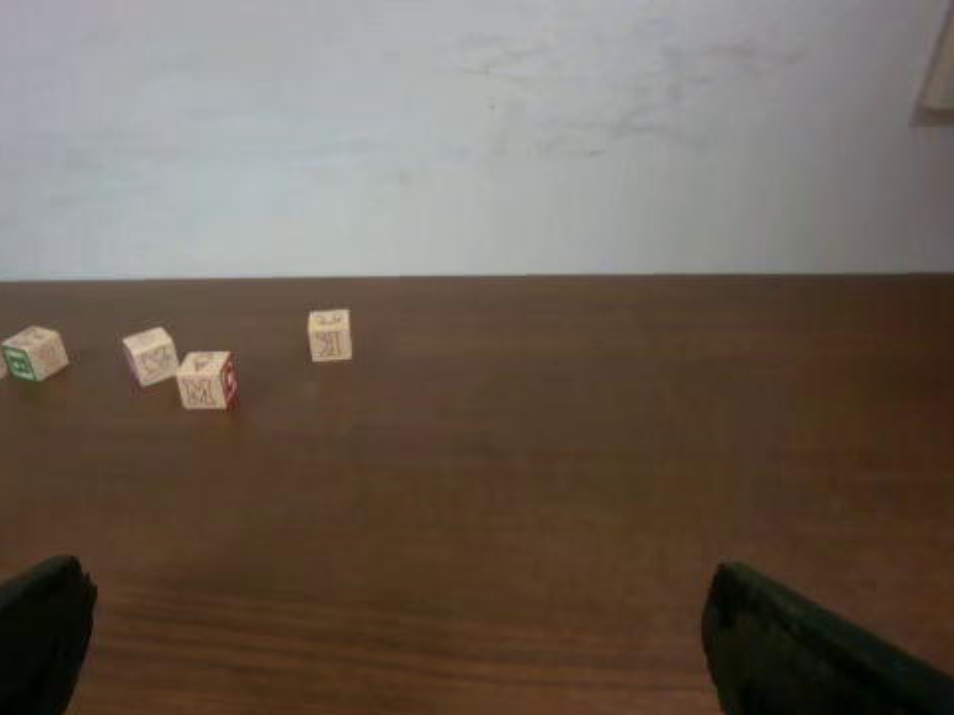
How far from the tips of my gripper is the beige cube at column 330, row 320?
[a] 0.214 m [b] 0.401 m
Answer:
b
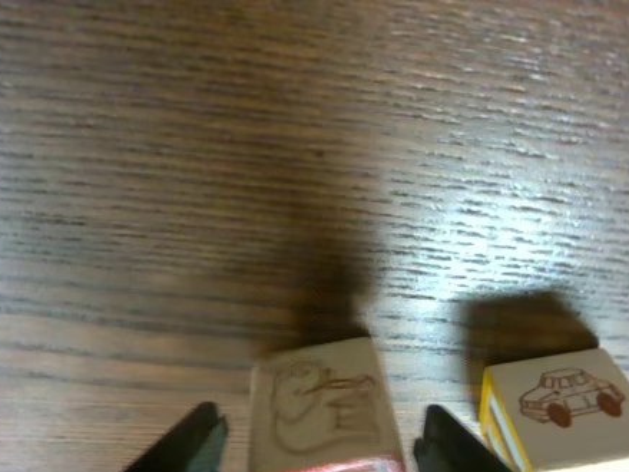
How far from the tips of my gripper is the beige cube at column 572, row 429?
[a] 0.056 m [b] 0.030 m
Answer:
a
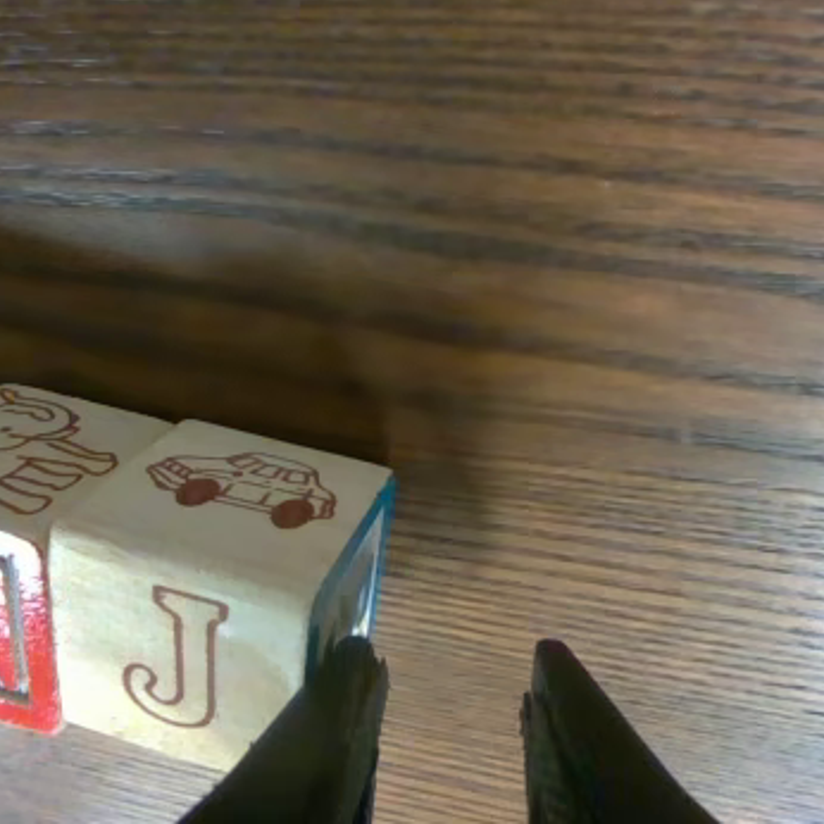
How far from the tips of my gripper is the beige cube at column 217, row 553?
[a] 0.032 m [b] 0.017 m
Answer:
a
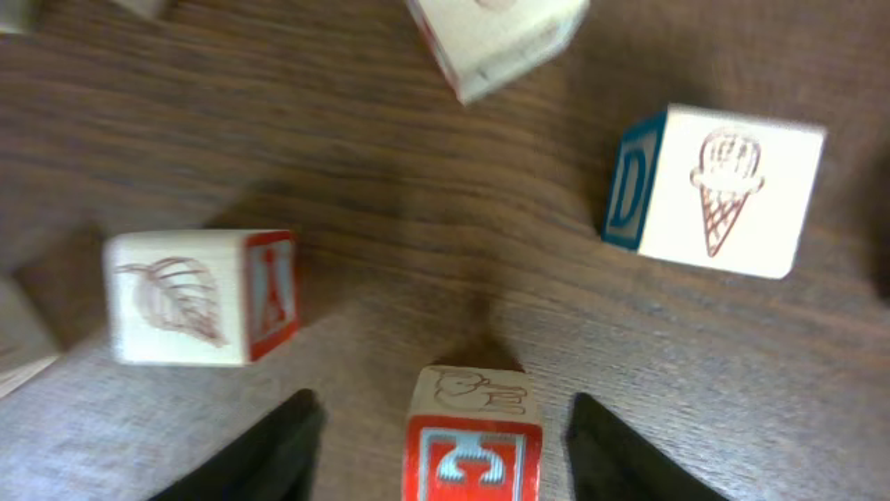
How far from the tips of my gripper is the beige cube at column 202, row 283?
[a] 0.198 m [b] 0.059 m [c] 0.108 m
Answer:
b
